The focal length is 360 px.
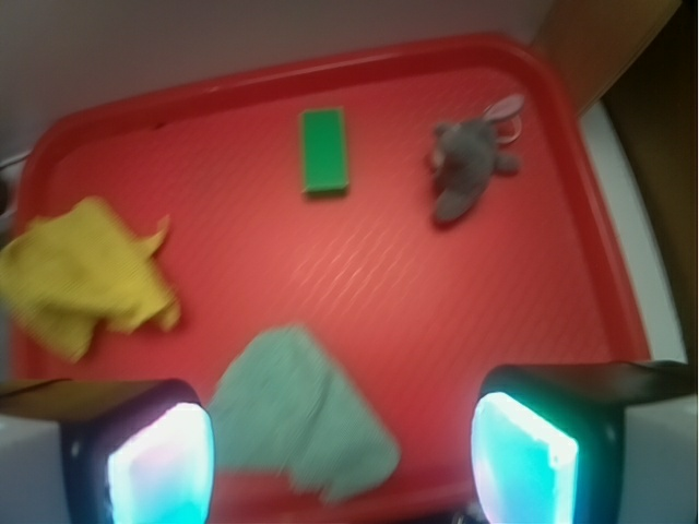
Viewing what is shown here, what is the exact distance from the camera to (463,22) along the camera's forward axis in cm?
25.4

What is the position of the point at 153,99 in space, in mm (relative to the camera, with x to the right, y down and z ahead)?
(-137, -129, 268)

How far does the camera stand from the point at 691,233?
213 mm

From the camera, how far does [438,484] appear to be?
0.211m

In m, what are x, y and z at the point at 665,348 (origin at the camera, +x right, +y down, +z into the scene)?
(0.229, 0.056, 0.225)

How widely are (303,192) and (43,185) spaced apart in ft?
0.688

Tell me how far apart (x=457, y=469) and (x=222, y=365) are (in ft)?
0.533

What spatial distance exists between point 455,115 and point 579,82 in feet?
0.282

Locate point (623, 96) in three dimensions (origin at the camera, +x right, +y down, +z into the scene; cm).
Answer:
(21.4, -12.5, 24.2)

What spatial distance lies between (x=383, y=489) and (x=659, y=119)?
30.3 cm

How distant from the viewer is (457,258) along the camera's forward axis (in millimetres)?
243

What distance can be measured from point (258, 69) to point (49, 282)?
0.682ft

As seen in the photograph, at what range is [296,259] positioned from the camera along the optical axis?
24.8cm

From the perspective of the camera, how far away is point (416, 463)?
8.62 inches

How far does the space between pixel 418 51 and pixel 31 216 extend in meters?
0.321

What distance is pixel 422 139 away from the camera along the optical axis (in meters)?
0.261

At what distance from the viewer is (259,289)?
0.245m

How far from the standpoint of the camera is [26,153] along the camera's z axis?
28.0 centimetres
